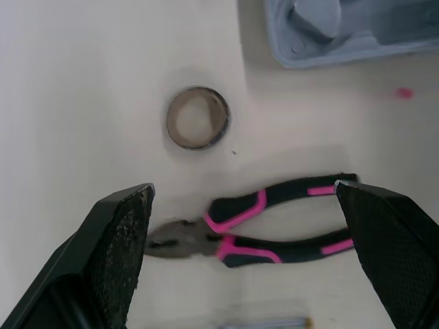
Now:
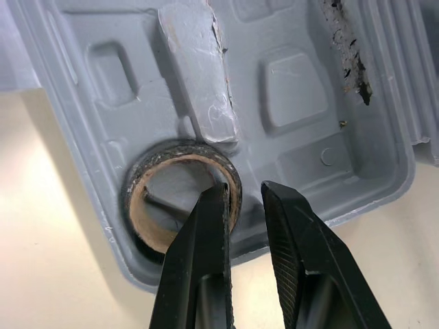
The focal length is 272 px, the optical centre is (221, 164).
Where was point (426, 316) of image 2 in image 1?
out of view
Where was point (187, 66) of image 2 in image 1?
out of view
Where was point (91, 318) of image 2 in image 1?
[229, 79]
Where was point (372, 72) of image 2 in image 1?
out of view
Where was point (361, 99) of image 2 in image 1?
out of view
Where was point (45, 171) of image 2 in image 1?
out of view
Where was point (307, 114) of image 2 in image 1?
out of view
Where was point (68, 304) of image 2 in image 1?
[219, 67]
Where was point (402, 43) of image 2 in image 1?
out of view
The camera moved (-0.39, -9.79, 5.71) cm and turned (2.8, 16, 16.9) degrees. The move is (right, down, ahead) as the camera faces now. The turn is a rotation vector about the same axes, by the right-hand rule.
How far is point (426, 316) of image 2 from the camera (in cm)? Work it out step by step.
Same point in image 1: out of view, so can't triangulate
Depth by eye ~ 13.1 cm
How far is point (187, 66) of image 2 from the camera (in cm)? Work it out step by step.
Same point in image 1: out of view, so can't triangulate
Depth by eye ~ 9.3 cm
